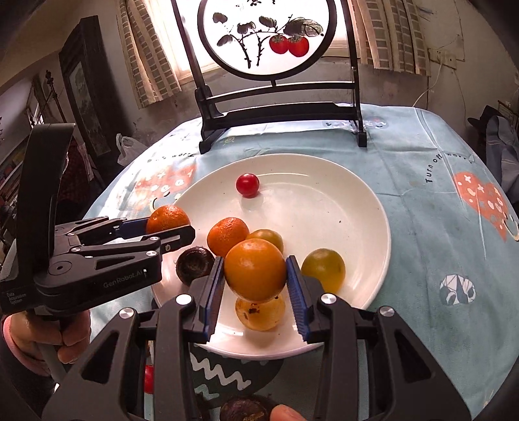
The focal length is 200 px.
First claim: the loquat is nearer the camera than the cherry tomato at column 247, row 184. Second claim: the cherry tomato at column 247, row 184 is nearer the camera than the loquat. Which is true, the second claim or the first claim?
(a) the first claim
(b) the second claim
(a)
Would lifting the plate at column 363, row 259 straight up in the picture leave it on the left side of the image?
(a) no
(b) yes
(a)
